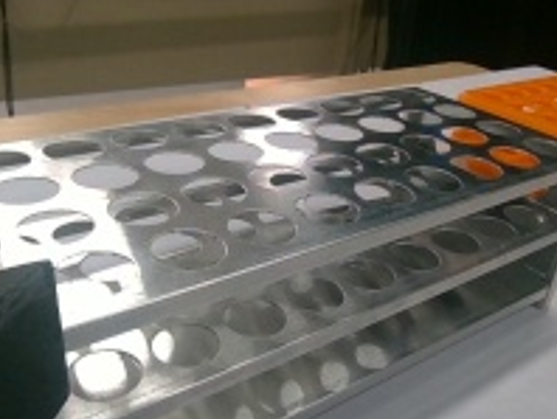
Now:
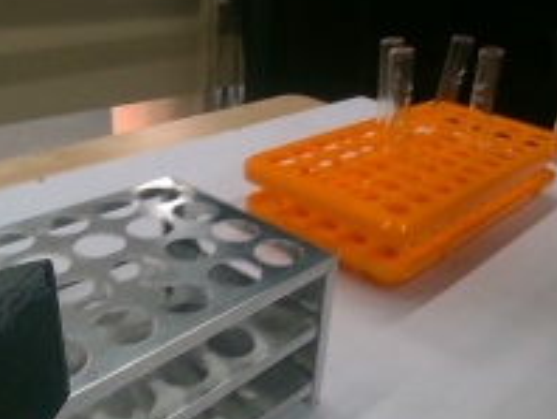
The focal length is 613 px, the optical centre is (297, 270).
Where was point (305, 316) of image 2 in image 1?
[552, 218]
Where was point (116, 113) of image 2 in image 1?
[251, 88]
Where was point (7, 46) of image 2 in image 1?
[166, 13]
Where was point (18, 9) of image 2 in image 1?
out of view
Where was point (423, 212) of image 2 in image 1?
out of view
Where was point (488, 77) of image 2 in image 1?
out of view
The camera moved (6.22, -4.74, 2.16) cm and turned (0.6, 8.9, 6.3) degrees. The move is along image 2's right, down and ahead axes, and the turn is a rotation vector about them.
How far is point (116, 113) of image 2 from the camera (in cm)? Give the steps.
Same point in image 1: (251, 88)
Lens distortion: small
Corrected for the turn = (251, 88) rotated by (-0.6, -8.9, -6.3) degrees = (134, 102)
Shift in x = 134 - 116 = 18 px
Pixels from centre = 134 - 297 = -163 px
Depth = (focal length * move right - pixels from centre * move ahead) / shift = (613 * 6.22 - (-163) * 2.16) / 18 = (3812.86 - (-352.08)) / 18 = 4164.94 / 18 = 231.4 cm
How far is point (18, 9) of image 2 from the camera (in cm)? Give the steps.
Same point in image 1: out of view, so can't triangulate
Estimated depth ~ 146.8 cm
